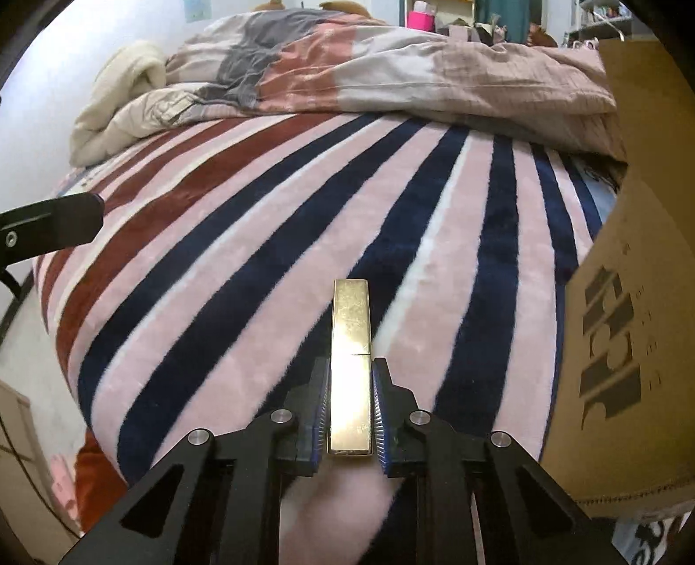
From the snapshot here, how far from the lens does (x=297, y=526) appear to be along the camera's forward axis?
0.076 meters

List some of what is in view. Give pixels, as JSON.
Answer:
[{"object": "box", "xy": [627, 305]}]

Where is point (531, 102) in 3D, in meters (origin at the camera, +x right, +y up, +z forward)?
(0.260, 0.262, 0.253)

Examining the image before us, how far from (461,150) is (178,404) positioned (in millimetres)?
374

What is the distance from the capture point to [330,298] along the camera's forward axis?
0.501 ft

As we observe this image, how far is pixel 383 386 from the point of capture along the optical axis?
95 millimetres

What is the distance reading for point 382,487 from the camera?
0.088 m

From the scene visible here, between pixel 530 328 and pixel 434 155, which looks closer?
pixel 530 328

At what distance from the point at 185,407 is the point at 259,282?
86 mm

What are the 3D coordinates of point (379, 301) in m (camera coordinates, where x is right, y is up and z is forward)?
(0.018, -0.011, 0.150)

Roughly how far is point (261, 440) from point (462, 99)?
0.442 m

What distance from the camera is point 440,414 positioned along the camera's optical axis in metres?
0.108

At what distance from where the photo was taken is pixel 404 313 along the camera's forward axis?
0.144 metres

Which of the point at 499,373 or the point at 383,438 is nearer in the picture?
the point at 383,438

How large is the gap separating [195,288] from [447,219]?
0.187 m

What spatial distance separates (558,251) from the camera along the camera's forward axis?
0.175m

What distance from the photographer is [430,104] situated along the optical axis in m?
0.328

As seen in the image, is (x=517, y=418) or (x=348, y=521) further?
(x=517, y=418)
